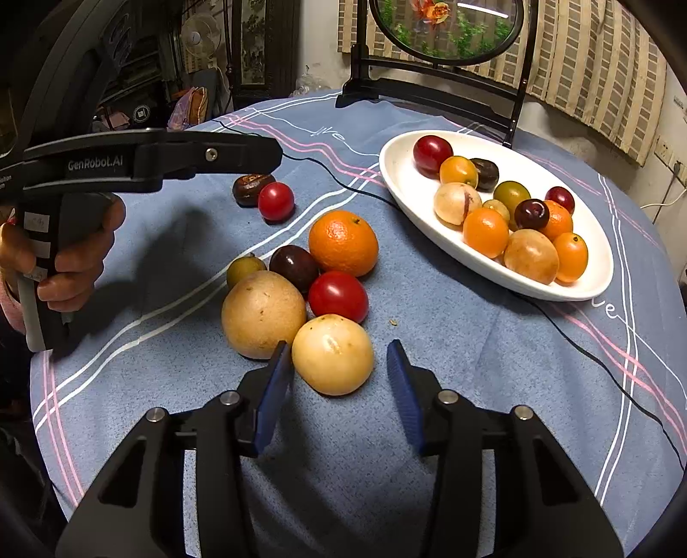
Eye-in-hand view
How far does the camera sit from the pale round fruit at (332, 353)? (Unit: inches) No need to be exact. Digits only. 4
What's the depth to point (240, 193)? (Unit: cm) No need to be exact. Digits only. 22
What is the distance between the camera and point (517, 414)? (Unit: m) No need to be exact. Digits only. 0.06
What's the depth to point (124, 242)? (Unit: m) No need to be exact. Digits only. 0.20
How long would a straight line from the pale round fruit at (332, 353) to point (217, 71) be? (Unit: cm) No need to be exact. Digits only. 226
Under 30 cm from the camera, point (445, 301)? yes
